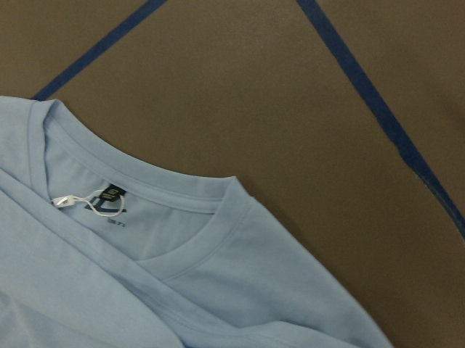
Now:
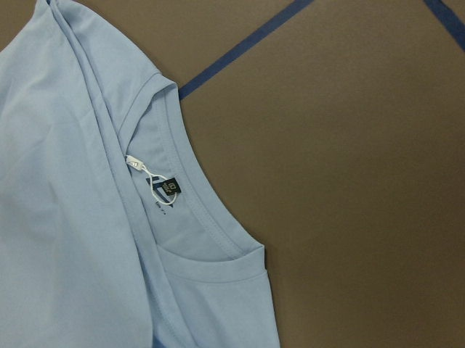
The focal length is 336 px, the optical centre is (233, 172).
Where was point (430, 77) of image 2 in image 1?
[297, 69]
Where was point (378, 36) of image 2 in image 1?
[248, 25]
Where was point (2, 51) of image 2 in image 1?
out of view
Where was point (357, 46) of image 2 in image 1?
[229, 35]
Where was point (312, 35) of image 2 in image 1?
[185, 23]
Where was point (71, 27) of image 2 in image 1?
out of view
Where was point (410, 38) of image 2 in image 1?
[278, 27]
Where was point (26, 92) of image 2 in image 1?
out of view
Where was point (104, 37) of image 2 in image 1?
out of view
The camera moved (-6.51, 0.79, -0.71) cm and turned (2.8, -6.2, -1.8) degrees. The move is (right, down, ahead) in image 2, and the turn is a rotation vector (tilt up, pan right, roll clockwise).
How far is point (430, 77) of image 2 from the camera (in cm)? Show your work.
Same point in image 1: (297, 69)
Lens distortion: small
Without the rotation = (297, 69) rotated by (-2.8, 6.2, 1.8) degrees = (337, 87)
Shift in x = 337 - 430 = -93 px
Pixels from centre = 337 - 233 = 104 px
Depth = (focal length * move right - pixels from centre * move ahead) / shift = (336 * (-6.51) - 104 * (-0.71)) / (-93) = (-2187.36 - (-73.84)) / (-93) = -2113.52 / (-93) = 22.7 cm
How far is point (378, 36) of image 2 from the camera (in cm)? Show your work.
Same point in image 1: (248, 25)
Lens distortion: small
Without the rotation = (248, 25) rotated by (-2.8, 6.2, 1.8) degrees = (288, 44)
Shift in x = 288 - 378 = -90 px
Pixels from centre = 288 - 233 = 55 px
Depth = (focal length * move right - pixels from centre * move ahead) / shift = (336 * (-6.51) - 55 * (-0.71)) / (-90) = (-2187.36 - (-39.05)) / (-90) = -2148.31 / (-90) = 23.9 cm
